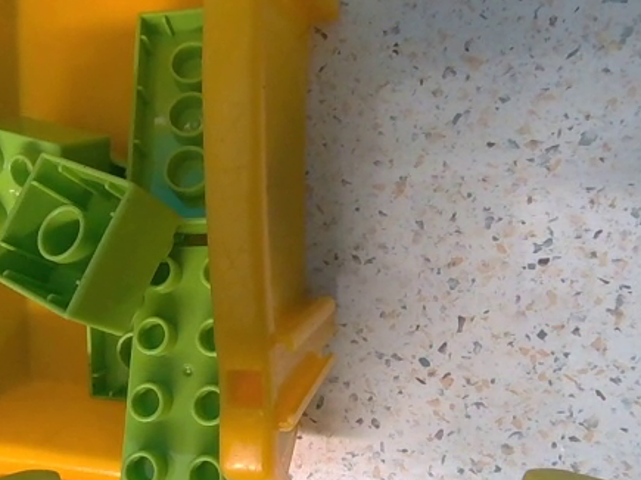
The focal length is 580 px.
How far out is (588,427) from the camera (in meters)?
0.161

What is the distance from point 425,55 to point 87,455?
144 mm

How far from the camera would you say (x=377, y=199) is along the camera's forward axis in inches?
6.74

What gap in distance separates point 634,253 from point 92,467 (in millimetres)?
155

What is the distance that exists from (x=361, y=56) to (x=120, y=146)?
0.079m

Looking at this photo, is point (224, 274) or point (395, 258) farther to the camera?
point (395, 258)

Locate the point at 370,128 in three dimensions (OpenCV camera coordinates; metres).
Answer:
(0.014, -0.032, 0.170)

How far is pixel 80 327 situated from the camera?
18.8cm

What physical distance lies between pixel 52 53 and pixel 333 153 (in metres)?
0.099

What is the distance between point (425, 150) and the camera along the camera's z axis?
0.167 meters

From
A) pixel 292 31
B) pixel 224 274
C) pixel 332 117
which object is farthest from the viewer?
pixel 332 117

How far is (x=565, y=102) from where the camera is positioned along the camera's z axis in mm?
159

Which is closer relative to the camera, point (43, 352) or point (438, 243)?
point (438, 243)

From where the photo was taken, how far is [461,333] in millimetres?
168

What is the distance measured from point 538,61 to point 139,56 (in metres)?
0.107

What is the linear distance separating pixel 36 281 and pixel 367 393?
100 millimetres

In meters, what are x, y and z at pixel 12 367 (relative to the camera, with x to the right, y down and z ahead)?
(-0.103, 0.043, 0.184)

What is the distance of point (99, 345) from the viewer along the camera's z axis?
0.177 meters

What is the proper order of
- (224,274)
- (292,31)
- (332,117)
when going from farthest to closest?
(332,117)
(292,31)
(224,274)

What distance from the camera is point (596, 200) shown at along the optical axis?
0.520 ft

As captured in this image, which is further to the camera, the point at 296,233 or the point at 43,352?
the point at 43,352

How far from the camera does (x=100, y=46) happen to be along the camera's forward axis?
0.601ft

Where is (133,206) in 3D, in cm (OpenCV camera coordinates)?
(-4.0, -0.7, 12.2)
